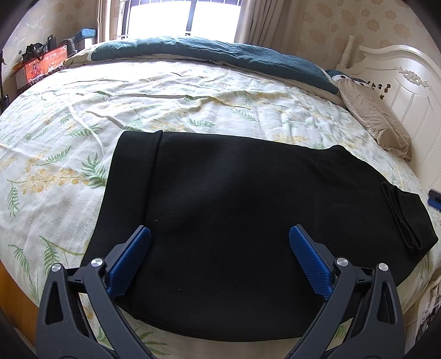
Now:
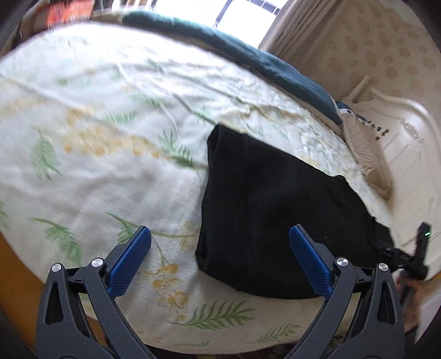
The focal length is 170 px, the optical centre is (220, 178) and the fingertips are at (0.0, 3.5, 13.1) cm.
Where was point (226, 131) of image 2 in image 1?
[128, 136]
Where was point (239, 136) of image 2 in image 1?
[146, 136]
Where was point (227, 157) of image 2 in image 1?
[120, 164]
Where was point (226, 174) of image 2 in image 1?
[118, 184]
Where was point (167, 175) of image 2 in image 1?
[80, 197]
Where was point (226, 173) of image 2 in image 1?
[119, 182]
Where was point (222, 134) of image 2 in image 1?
[119, 141]
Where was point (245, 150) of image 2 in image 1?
[149, 150]
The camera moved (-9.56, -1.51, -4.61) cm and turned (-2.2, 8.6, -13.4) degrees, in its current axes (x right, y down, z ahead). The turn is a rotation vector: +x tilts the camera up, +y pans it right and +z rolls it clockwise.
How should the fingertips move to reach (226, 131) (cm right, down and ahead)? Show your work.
In image 1: (128, 136)
Lens distortion: too large to triangulate
Depth by eye ≈ 16.3 cm
Right of the camera ≈ 0.6 cm
Down from the camera ≈ -4.7 cm
Offset = (right, down, depth) − fingertips = (0.6, -4.7, 16.3) − (0.0, 3.5, 13.1) = (0.6, -8.2, 3.2) cm
Between the fingers? no
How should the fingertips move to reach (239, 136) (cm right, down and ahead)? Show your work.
In image 1: (146, 136)
Lens distortion: small
Without the rotation = (146, 136) rotated by (2.2, -8.6, 13.4) degrees = (126, 105)
Parallax in x = 126 − 239 = -113 px
Pixels from centre = 126 − 220 = -94 px
Depth = (focal length × move right − pixels from centre × move ahead) / parallax = (170 × (-9.56) − (-94) × (-4.61)) / (-113) = (-1625.2 − 433.34) / (-113) = -2058.54 / (-113) = 18.2 cm
Right of the camera ≈ 2.1 cm
Down from the camera ≈ -4.7 cm
Offset = (right, down, depth) − fingertips = (2.1, -4.7, 18.2) − (0.0, 3.5, 13.1) = (2.1, -8.2, 5.1) cm
Between the fingers? no
